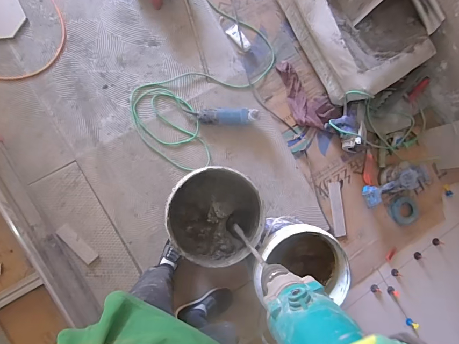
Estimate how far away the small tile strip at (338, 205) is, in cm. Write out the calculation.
Endpoints: (334, 181), (340, 236)
Real size ≈ 24.9 cm
Size in pixels = √((340 − 334)² + (236 − 181)²) = 55 px
Focal length ≈ 310 px
Depth = focal length × real size / size in pixels = 310 × 24.9 / 55 = 140.3 cm
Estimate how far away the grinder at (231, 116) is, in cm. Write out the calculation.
Endpoints: (197, 116), (258, 116)
Real size ≈ 25.2 cm
Size in pixels = 258 − 197 = 61 px
Depth = focal length × real size / size in pixels = 310 × 25.2 / 61 = 128.1 cm
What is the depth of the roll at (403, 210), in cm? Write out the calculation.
Endpoints: (388, 211), (418, 211)
Real size ≈ 13.8 cm
Size in pixels = 418 − 388 = 30 px
Depth = focal length × real size / size in pixels = 310 × 13.8 / 30 = 142.6 cm
